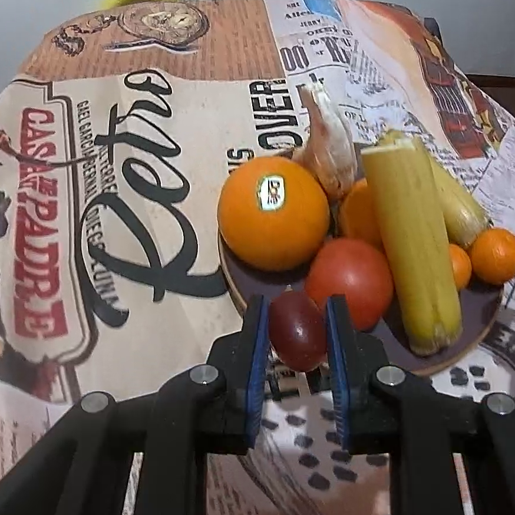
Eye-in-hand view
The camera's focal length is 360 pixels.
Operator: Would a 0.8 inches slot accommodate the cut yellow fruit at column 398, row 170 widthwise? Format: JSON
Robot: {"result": false}
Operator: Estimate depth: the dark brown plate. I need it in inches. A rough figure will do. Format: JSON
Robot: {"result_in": 8}
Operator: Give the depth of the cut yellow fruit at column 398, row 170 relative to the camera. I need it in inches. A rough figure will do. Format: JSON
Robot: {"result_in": 6}
